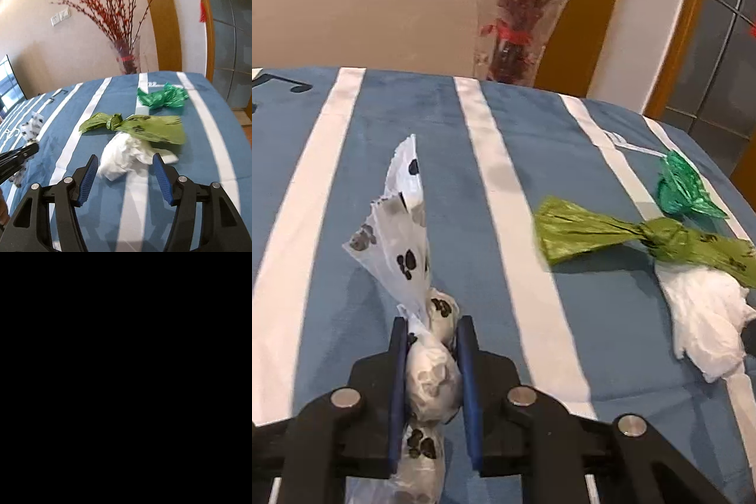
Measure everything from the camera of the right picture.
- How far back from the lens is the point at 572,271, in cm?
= 21.5
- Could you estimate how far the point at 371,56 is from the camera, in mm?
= 673
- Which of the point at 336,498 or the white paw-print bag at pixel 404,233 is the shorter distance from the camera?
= point at 336,498
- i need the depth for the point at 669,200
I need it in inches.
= 11.4
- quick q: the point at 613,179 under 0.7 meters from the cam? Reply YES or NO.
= YES
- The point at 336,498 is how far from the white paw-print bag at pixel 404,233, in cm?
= 7.5
